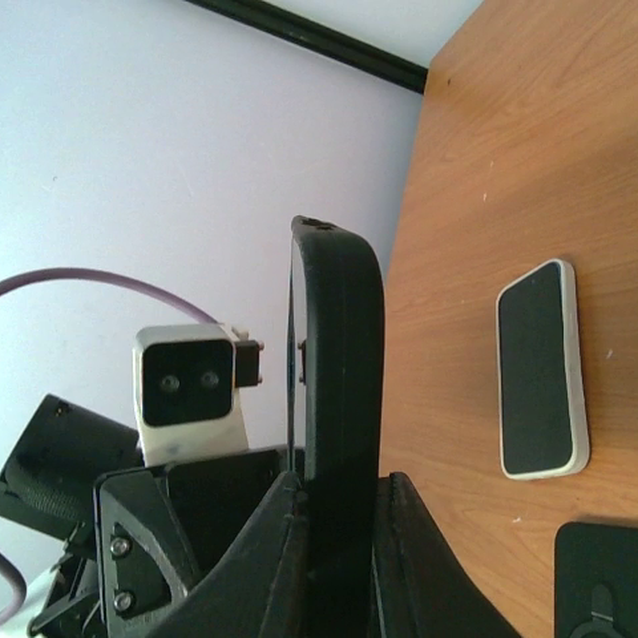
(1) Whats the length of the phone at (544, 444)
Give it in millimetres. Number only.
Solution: 149
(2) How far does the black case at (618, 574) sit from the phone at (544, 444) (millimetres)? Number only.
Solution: 89
